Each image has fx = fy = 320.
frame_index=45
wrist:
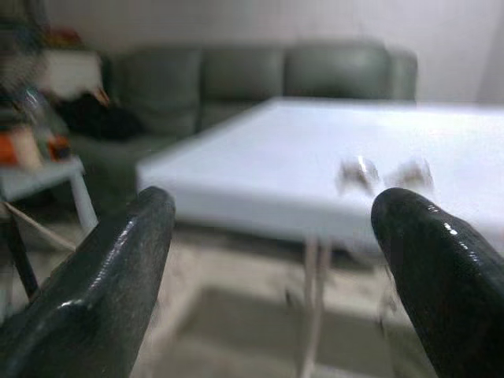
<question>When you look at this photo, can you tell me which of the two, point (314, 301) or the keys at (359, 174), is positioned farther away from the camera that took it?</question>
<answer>Point (314, 301).</answer>
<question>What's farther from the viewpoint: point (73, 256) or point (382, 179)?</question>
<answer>Point (382, 179).</answer>
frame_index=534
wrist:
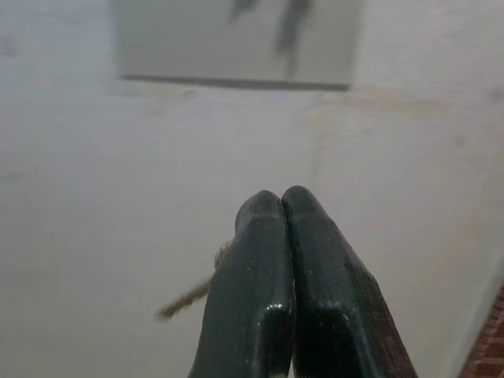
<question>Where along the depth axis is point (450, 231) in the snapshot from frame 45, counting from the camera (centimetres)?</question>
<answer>7.0 centimeters.</answer>
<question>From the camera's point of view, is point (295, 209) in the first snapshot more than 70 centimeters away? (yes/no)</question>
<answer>No.</answer>
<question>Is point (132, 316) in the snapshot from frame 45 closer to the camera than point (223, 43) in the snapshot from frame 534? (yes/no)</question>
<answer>Yes.</answer>
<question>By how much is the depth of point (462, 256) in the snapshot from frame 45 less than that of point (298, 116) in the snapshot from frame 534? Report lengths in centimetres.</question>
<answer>35.6 centimeters.</answer>
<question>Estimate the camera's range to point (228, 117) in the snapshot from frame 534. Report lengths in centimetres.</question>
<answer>42.7 centimeters.</answer>
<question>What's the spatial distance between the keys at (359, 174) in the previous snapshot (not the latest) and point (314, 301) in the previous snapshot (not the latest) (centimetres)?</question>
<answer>51.3 centimeters.</answer>
